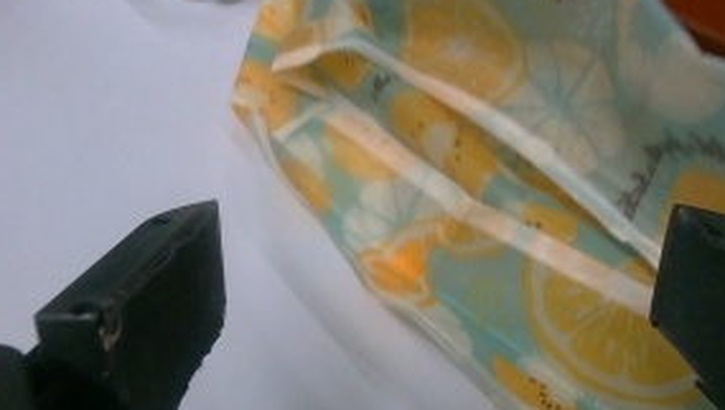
* **depth to point x=512, y=334:** 14.3 centimetres
* **lens-to-point x=599, y=202 distance:** 14.9 centimetres
* **line length point x=278, y=403 to point x=36, y=278:** 9.4 centimetres
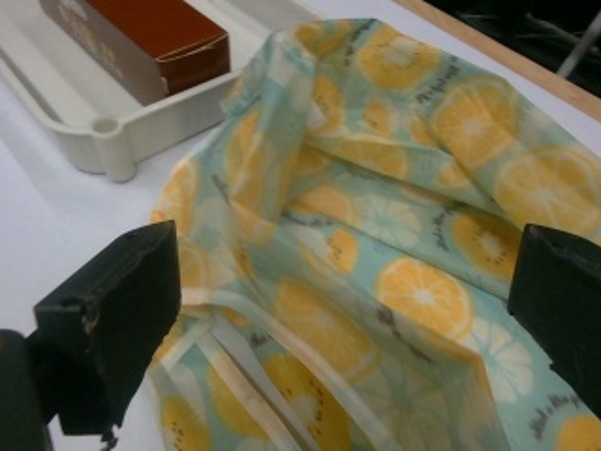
* **depth to point x=534, y=307:** 8.5 centimetres
* **lens-to-point x=128, y=341 distance:** 7.2 centimetres
* **line length point x=12, y=232 to point x=126, y=376:** 18.4 centimetres
